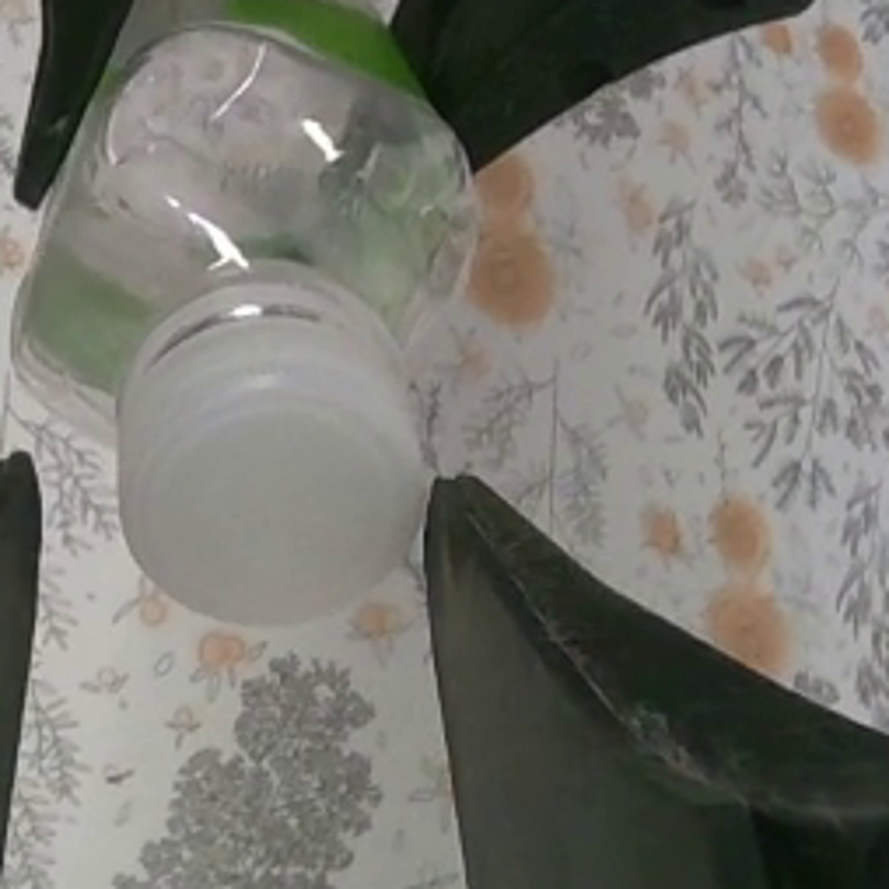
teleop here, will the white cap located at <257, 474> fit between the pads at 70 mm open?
Yes.
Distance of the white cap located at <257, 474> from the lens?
142 mm.
